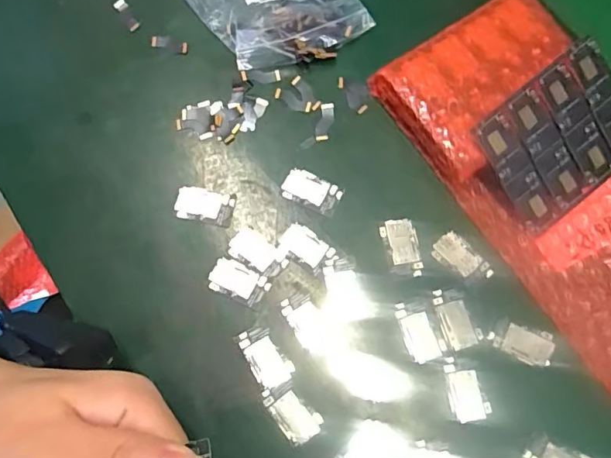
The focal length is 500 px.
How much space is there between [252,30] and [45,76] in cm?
15.4

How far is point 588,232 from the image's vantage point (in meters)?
0.324

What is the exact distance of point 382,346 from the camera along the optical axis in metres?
0.305

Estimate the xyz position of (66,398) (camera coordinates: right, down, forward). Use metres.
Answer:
(-0.090, 0.064, 0.181)

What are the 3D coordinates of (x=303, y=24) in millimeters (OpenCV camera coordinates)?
(-2, -141, 352)

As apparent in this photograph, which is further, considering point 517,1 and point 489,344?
point 517,1

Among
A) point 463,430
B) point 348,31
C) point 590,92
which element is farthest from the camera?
point 348,31

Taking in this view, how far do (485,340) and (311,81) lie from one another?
0.206m

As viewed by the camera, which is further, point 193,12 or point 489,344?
point 193,12

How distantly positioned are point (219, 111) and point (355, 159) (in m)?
0.099

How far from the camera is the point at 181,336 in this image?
30.2 centimetres

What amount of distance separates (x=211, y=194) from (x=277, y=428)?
0.154 meters

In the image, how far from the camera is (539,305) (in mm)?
311

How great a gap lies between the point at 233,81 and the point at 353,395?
0.736 feet

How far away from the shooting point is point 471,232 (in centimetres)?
32.3

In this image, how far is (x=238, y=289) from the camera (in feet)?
1.026

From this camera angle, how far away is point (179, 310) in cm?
30.7

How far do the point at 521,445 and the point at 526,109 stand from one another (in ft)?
0.651

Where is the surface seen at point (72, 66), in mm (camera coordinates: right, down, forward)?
(-169, -118, 358)

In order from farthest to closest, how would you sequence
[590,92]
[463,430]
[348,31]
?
[348,31], [590,92], [463,430]

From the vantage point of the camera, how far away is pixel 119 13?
0.365 m

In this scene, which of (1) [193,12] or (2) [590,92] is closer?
(2) [590,92]

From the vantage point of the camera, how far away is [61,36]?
14.34 inches
